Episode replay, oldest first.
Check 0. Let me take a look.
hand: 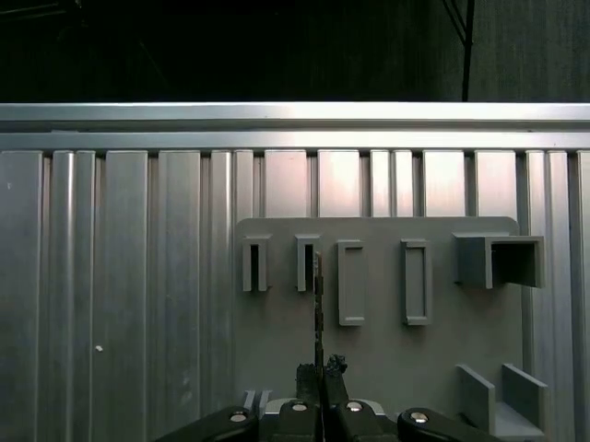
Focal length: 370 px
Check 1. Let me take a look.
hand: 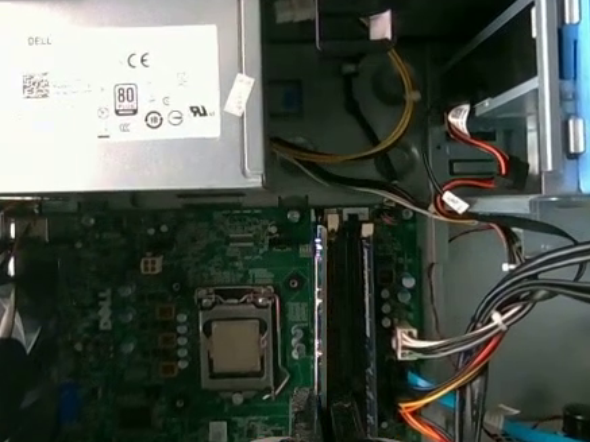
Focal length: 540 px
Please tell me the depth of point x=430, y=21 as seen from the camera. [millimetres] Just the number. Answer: 293
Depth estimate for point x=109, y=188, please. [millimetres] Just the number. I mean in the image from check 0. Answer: 270
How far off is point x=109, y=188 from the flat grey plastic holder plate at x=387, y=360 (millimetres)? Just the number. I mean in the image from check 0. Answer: 240
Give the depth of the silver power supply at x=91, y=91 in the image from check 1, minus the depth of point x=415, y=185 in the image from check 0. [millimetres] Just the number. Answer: -78
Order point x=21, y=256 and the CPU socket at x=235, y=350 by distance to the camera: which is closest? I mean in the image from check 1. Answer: point x=21, y=256
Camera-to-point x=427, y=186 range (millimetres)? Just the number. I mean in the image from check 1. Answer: 356
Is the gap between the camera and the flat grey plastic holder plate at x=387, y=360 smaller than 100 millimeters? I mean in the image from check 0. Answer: Nope
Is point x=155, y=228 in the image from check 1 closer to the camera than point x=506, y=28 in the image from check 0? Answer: Yep
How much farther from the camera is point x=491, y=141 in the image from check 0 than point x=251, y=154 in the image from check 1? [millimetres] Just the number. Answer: 73
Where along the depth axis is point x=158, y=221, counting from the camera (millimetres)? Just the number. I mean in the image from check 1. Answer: 343
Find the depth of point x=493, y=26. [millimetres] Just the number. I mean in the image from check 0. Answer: 1126
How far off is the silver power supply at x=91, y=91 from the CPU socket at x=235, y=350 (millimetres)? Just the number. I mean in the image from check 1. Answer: 196
